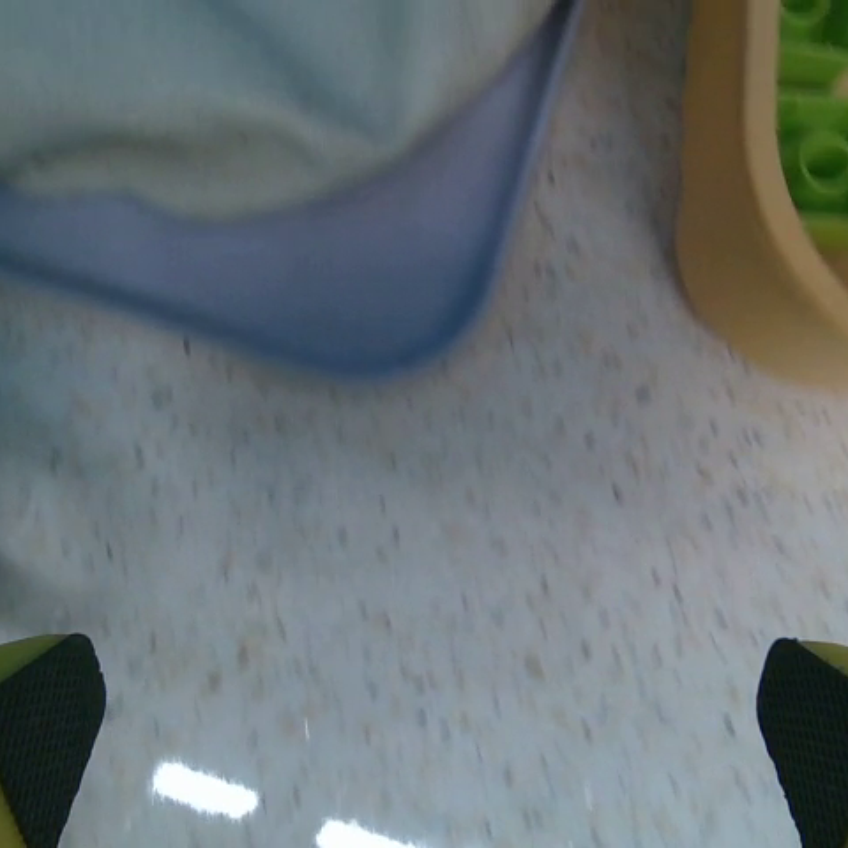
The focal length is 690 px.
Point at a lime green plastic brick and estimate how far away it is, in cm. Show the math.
Location: (838, 142)
Opposite edges: (839, 98), (839, 249)
Apparent size = 249 - 98 = 151 px
Physical size: about 3.5 cm
Depth = focal length * physical size / apparent size = 690 * 3.5 / 151 = 16.0 cm
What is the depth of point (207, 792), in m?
0.17
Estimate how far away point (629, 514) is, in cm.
17.7
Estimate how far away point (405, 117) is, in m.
0.15
